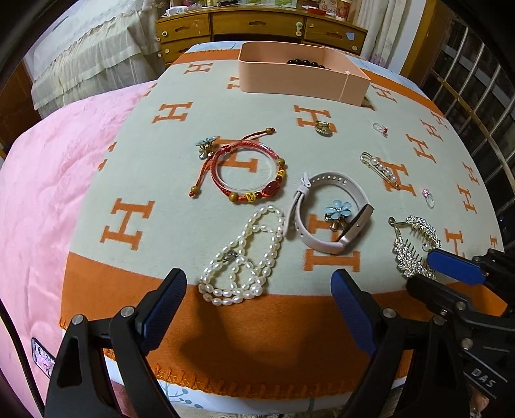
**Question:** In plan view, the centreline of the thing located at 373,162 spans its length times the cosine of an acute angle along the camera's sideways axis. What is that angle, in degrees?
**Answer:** 47

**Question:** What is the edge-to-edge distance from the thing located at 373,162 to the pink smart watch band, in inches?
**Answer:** 1.5

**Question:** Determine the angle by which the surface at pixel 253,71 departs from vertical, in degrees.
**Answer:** 0

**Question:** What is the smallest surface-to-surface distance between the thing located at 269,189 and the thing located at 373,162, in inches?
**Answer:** 3.4

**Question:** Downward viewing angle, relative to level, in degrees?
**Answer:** 63

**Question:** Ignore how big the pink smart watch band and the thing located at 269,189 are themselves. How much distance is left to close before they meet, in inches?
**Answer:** 0.6

